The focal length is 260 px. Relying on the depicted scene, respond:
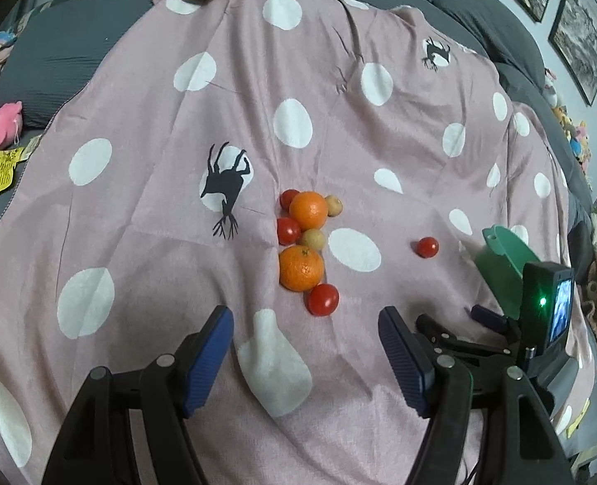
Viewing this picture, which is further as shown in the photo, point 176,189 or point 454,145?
point 454,145

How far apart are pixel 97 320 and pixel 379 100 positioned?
0.454 meters

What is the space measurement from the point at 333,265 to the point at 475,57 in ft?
1.888

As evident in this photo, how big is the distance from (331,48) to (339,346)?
400mm

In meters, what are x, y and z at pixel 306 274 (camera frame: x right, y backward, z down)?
(0.006, -0.206, 0.026)

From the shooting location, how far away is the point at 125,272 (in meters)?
0.180

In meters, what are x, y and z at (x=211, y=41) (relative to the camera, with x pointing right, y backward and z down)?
(-0.129, -0.267, -0.290)

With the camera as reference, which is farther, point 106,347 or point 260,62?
point 260,62

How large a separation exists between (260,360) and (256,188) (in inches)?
6.10

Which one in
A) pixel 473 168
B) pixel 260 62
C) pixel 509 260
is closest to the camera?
pixel 509 260

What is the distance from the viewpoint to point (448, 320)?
0.787 ft

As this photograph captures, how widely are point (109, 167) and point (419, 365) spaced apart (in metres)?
0.336

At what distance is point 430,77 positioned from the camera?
13.15 inches

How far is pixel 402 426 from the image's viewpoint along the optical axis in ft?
0.414

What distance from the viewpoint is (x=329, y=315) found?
0.695ft

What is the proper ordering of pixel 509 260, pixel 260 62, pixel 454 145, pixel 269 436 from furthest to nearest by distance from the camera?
pixel 454 145, pixel 260 62, pixel 509 260, pixel 269 436

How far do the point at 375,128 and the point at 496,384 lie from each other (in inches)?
15.67

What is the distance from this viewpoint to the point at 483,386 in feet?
0.198

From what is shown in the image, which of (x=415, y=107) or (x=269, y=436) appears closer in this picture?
(x=269, y=436)

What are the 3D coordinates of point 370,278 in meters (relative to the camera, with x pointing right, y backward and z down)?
(0.078, -0.265, 0.038)

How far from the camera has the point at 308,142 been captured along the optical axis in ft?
1.096

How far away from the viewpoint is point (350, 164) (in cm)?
37.5

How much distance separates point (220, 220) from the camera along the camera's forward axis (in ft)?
0.800
